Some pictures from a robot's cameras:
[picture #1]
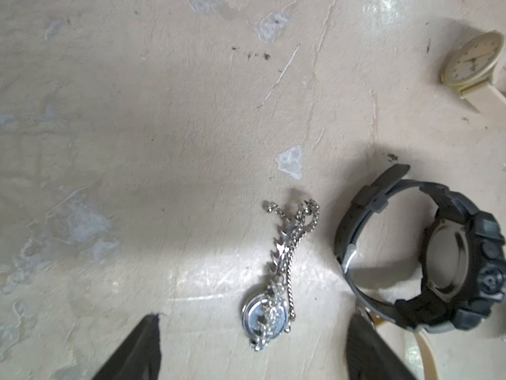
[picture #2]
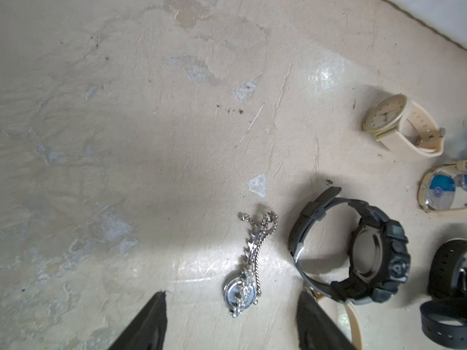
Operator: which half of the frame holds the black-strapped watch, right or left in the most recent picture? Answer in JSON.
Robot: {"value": "right"}
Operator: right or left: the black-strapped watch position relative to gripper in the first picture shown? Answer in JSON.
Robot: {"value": "right"}
